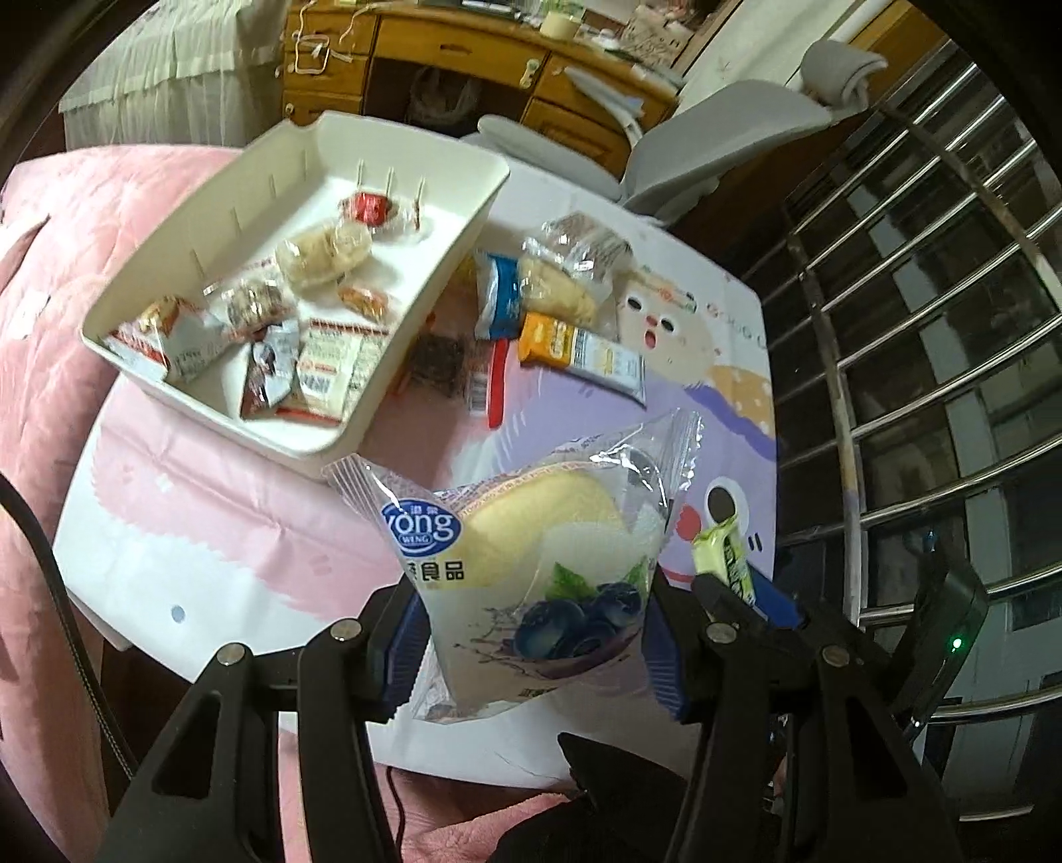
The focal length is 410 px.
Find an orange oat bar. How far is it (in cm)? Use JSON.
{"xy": [578, 349], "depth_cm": 34.5}
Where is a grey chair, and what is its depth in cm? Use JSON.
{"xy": [697, 147], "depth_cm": 50.0}
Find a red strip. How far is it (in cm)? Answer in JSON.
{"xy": [458, 366], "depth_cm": 31.1}
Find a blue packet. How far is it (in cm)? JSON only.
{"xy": [498, 296], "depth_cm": 31.7}
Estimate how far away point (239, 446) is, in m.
0.243
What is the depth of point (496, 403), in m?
0.322
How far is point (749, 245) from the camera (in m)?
0.750
